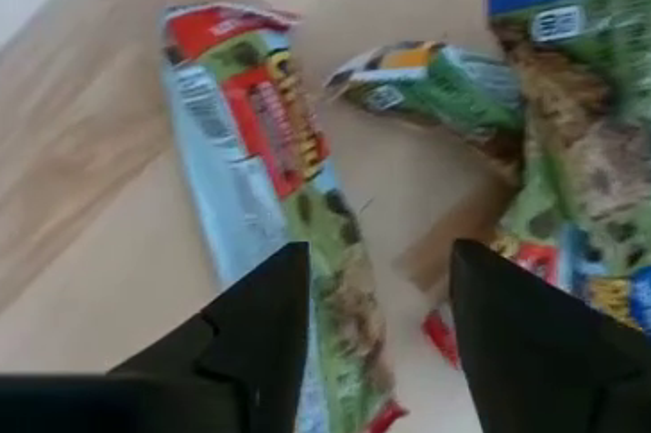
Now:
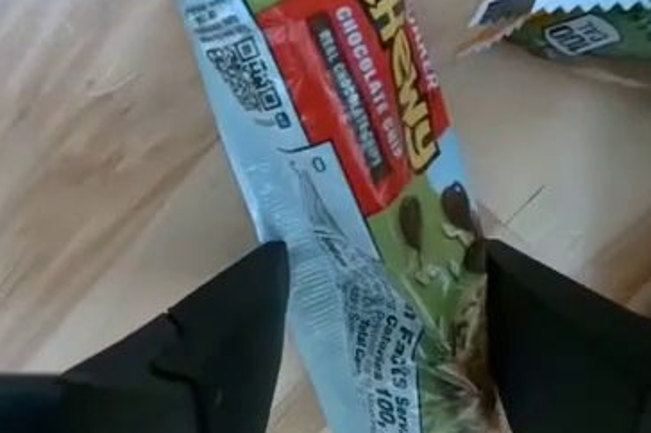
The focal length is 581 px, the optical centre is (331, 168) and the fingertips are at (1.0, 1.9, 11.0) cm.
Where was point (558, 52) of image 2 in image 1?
[375, 107]
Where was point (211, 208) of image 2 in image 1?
[155, 195]
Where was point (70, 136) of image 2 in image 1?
[60, 144]
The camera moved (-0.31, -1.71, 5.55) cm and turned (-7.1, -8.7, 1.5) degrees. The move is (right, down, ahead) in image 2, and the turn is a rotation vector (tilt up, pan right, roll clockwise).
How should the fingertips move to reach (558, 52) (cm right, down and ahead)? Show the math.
Match in image 1: (375, 107)
Lens distortion: small
Without the rotation = (375, 107) rotated by (7.1, 8.7, -1.5) degrees = (465, 28)
Shift in x = 465 - 558 = -93 px
Pixels from centre = 465 - 331 = 134 px
Depth = (focal length × move right - pixels from centre × move ahead) / shift = (581 × (-0.31) - 134 × 5.55) / (-93) = (-180.11 - 743.7) / (-93) = -923.81 / (-93) = 9.9 cm
Right of the camera = (x - centre x) × depth / focal length = (558 - 331) × 9.9 / 581 = 3.9 cm
Down from the camera = (y - centre y) × depth / focal length = (52 - 168) × 9.9 / 581 = -2.0 cm
From the fingertips = (right, down, depth) - fingertips = (3.9, -2.0, 9.9) - (1.0, 1.9, 11.0) = (2.9, -3.9, -1.1) cm
Between the fingers? no
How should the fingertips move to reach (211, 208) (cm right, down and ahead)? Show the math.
Match in image 1: (155, 195)
Lens distortion: small
Without the rotation = (155, 195) rotated by (7.1, 8.7, -1.5) degrees = (247, 126)
Shift in y = 126 - 208 = -82 px
Pixels from centre = 126 - 168 = -42 px
Depth = (focal length × move down - pixels from centre × move ahead) / shift = (581 × (-1.71) - (-42) × 5.55) / (-82) = (-993.51 - (-233.1)) / (-82) = -760.41 / (-82) = 9.3 cm
Right of the camera = (x - centre x) × depth / focal length = (211 - 331) × 9.3 / 581 = -1.9 cm
Down from the camera = (y - centre y) × depth / focal length = (208 - 168) × 9.3 / 581 = 0.6 cm
From the fingertips = (right, down, depth) - fingertips = (-1.9, 0.6, 9.3) - (1.0, 1.9, 11.0) = (-2.9, -1.3, -1.7) cm
Between the fingers? maybe
